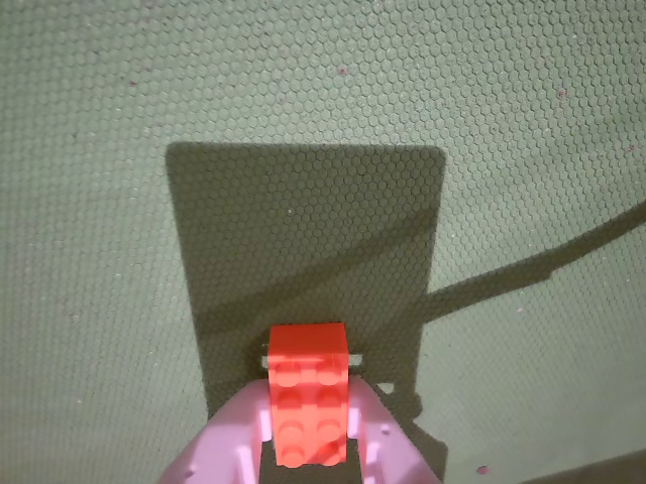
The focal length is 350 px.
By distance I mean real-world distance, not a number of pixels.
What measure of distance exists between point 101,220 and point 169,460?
3.50 inches

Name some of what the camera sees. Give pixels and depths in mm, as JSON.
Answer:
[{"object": "block", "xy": [306, 388], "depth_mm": 89}]

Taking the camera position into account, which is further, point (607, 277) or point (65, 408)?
point (65, 408)

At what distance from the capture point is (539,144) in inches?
2.89

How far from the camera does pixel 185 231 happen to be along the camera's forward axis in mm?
83

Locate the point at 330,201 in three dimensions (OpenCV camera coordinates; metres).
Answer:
(0.008, -0.014, 0.079)

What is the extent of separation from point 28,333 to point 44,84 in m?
0.066

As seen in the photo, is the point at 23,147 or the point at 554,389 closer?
the point at 23,147

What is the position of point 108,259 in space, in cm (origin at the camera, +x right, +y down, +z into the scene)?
(-4.6, -0.1, 8.7)

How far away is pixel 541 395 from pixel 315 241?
0.276 ft

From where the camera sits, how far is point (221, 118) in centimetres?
7.2

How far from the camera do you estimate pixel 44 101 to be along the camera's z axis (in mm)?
70

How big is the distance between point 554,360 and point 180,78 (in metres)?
0.118

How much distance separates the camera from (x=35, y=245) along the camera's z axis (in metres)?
0.085

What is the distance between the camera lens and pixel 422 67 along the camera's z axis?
0.221 ft

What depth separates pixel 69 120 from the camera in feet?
0.237

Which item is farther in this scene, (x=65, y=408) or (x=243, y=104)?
(x=65, y=408)

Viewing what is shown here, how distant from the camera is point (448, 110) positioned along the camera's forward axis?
0.071 metres
